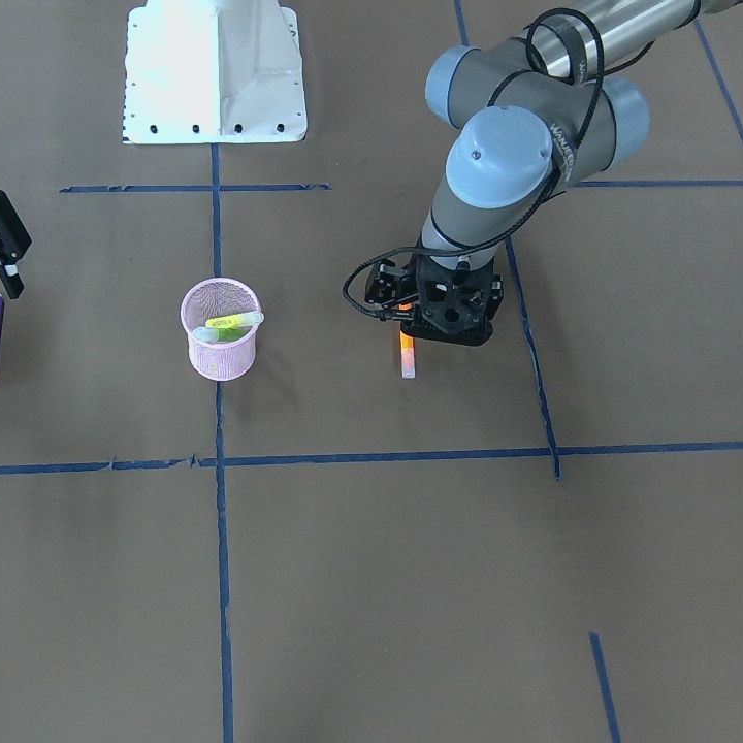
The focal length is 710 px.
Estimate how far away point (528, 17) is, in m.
1.16
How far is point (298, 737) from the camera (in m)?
0.72
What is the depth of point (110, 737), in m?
0.72
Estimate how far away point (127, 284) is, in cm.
92.4
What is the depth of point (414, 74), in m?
1.10
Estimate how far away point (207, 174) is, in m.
1.01
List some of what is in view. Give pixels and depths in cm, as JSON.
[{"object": "yellow highlighter pen", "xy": [226, 321], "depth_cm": 84.1}, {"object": "pink mesh pen holder", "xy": [207, 299], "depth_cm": 85.7}]
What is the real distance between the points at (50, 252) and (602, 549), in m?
0.77
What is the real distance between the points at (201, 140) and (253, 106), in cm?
9.2
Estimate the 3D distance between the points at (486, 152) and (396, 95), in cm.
56.7
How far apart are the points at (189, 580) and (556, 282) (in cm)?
61.9
